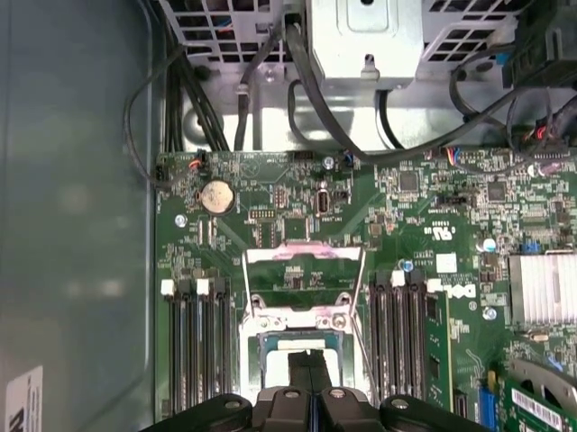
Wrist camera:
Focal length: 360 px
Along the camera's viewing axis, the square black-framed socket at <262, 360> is 21.6 centimetres out.
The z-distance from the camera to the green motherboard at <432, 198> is 23.1 centimetres.
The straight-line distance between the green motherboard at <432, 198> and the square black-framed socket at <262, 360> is 14.8 centimetres.
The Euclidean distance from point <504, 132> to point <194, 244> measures 21.4 centimetres.
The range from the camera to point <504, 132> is 23.2 centimetres.
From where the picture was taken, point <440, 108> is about 24.9 centimetres away.
